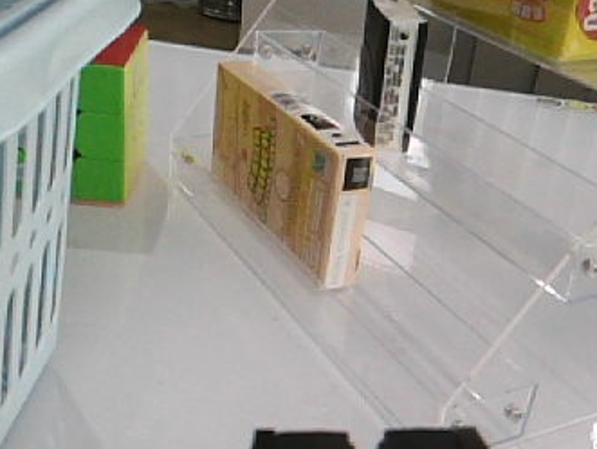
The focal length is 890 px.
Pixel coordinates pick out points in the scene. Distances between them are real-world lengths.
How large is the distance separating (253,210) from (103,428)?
0.206 m

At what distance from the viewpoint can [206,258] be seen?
522 mm

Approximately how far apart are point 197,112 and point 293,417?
0.372 metres

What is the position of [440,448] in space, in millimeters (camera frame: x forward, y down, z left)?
(105, 27, -17)

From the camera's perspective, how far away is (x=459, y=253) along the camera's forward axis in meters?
0.566

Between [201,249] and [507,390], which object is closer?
[507,390]

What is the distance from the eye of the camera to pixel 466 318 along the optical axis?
0.496 m

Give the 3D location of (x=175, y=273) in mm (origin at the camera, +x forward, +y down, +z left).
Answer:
(503, 28, 69)

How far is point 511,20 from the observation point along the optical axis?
46.6cm

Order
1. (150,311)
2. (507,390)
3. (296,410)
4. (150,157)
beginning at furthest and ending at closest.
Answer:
(150,157)
(150,311)
(507,390)
(296,410)

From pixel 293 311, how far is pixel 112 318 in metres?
0.094

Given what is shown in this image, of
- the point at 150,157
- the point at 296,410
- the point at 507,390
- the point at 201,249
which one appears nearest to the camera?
the point at 296,410

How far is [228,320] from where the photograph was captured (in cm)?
46.8

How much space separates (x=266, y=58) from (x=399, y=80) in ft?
0.430

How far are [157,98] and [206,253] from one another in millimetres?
262

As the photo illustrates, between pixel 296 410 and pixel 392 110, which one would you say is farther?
pixel 392 110

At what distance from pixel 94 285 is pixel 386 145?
17.5 cm

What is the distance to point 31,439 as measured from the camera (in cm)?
37.1

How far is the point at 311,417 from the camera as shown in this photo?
0.402 m

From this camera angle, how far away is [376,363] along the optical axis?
447mm

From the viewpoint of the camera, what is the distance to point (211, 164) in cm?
60.2

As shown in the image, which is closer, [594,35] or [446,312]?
[594,35]

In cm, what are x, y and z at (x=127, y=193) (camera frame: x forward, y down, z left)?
(57.8, -1.9, 10.9)
